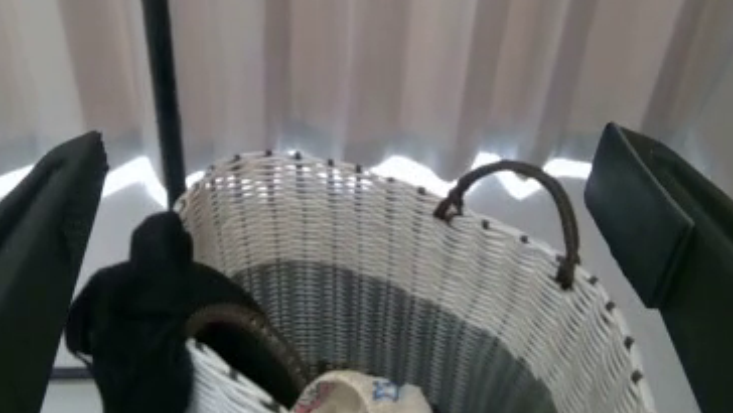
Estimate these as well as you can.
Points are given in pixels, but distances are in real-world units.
The estimated distance from pixel 23,33 to pixel 504,279 is 87.9 centimeters.
Pixel 395,103 is farther from the camera than pixel 160,311 by 72.9 centimeters.
Along the camera's viewing axis, pixel 23,33 is 102.9 centimeters out.
Between pixel 641,93 and pixel 415,301, the object deeper in the scene is pixel 641,93.
Measured from the camera, pixel 63,17 is 102.4 centimeters away.
Pixel 504,279 sits 66.2 centimeters from the camera.
The vector from pixel 63,17 to pixel 160,311 has a length of 78.0 centimeters.
